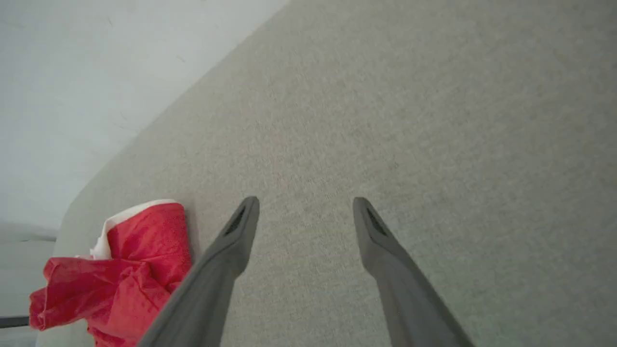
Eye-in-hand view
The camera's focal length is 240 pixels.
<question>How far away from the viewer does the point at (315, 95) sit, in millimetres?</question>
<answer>247 mm</answer>
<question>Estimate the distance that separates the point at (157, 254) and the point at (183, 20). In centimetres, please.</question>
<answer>43.0 cm</answer>
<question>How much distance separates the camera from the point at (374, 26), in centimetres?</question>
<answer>24.6 cm</answer>
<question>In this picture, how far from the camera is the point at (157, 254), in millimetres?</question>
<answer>236 mm</answer>
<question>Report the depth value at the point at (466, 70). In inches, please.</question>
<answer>6.9 in</answer>
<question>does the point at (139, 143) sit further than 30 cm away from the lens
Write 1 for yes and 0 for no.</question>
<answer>1</answer>
